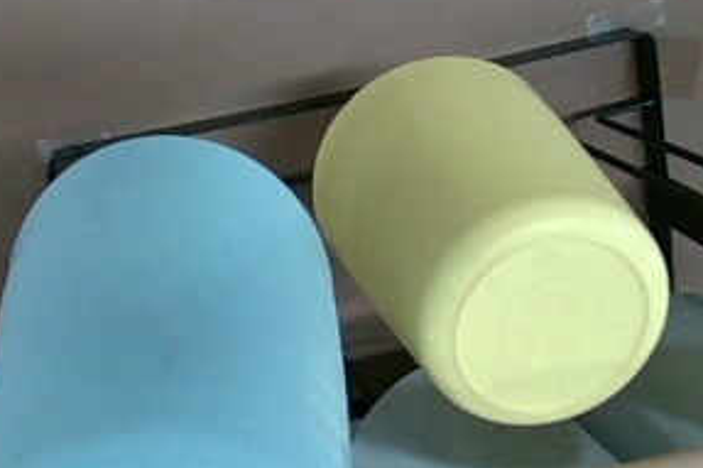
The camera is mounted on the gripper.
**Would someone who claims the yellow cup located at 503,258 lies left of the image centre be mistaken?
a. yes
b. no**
a. yes

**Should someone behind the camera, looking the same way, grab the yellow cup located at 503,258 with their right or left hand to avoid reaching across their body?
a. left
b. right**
b. right

